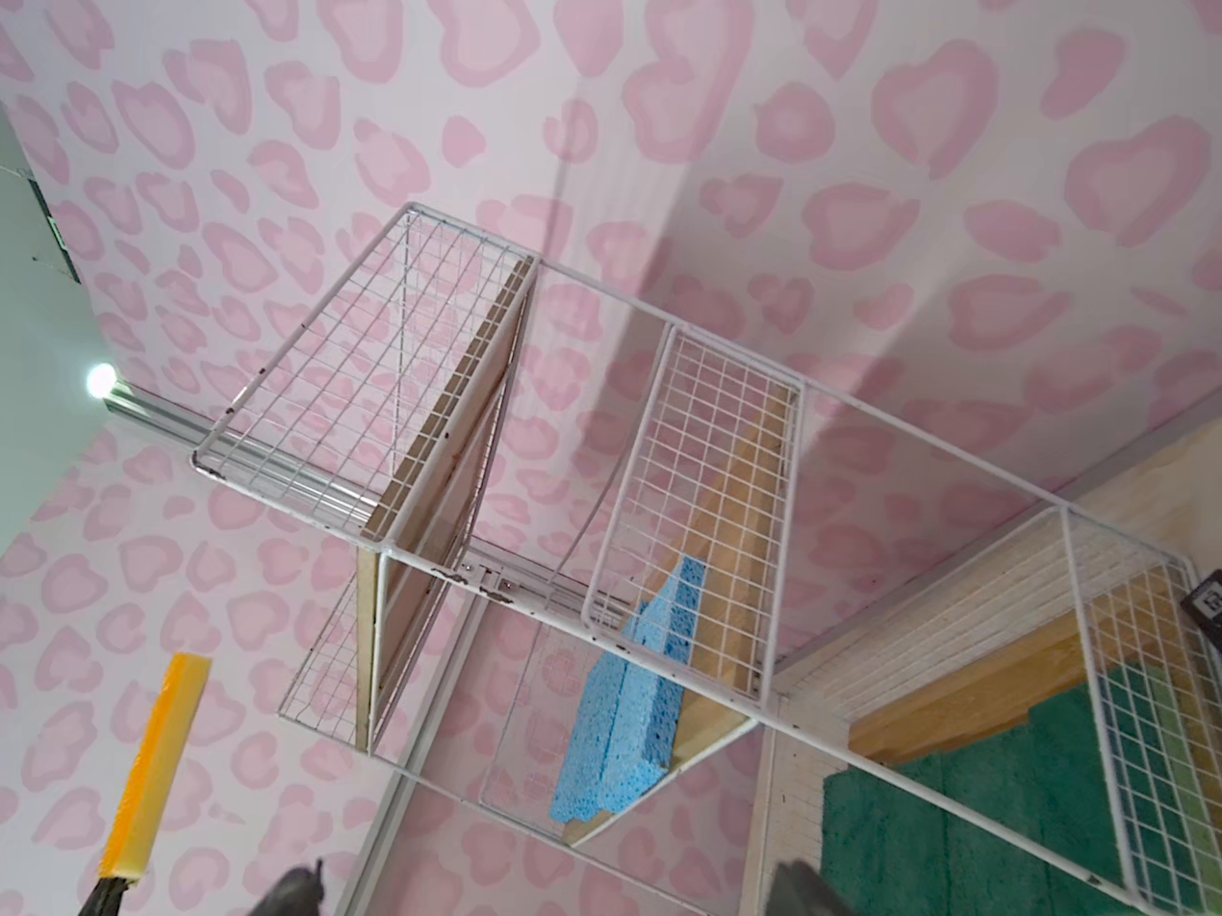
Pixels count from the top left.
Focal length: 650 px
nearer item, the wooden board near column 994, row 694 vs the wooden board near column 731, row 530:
wooden board near column 731, row 530
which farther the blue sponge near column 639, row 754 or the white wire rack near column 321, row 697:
white wire rack
